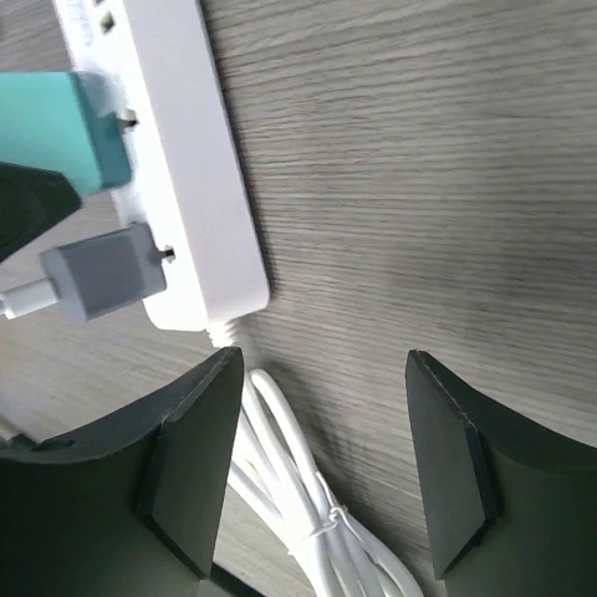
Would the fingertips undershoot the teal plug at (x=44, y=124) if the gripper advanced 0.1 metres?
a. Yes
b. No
b. No

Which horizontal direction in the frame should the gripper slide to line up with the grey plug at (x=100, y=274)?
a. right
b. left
b. left

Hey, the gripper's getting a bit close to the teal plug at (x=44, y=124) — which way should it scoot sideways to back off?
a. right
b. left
a. right

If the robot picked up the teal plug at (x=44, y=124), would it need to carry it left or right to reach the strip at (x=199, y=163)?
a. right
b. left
a. right

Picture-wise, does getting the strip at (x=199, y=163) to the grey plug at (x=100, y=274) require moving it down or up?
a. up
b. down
b. down

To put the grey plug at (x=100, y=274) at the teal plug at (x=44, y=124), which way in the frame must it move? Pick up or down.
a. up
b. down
a. up

